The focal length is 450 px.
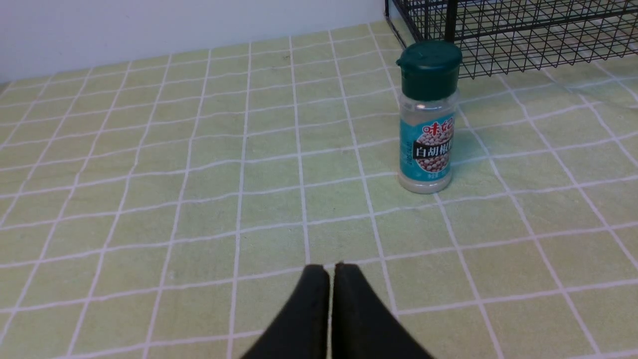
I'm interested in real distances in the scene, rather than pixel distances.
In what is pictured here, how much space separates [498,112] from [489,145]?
4.7 cm

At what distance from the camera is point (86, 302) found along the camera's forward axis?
291 mm

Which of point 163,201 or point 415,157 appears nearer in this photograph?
point 415,157

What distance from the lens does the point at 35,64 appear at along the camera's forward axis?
54.2cm

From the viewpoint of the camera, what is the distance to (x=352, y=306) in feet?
0.300

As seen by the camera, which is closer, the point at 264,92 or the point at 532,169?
the point at 532,169

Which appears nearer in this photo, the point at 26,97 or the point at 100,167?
the point at 100,167

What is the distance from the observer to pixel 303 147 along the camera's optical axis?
383mm

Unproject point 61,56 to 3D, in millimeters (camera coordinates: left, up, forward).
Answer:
(309, 153, 539)

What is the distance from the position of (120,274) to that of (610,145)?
366mm

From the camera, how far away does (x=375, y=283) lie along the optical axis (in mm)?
276

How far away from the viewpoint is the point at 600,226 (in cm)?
28.9

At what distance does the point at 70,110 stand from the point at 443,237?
406 millimetres

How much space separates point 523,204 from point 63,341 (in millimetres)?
306

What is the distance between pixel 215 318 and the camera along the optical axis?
271 millimetres

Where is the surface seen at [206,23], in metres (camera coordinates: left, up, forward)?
(0.134, 0.191, 0.532)

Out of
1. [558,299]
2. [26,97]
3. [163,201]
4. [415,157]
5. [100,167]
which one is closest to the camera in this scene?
[558,299]

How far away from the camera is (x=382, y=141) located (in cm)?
37.8

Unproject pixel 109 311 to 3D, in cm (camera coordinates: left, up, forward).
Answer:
(13.2, -7.9, 28.3)

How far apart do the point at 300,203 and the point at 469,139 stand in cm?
14.8

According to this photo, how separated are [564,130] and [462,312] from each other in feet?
0.631

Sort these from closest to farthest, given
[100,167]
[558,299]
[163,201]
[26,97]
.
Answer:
[558,299] → [163,201] → [100,167] → [26,97]

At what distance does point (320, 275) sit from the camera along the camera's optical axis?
106 millimetres
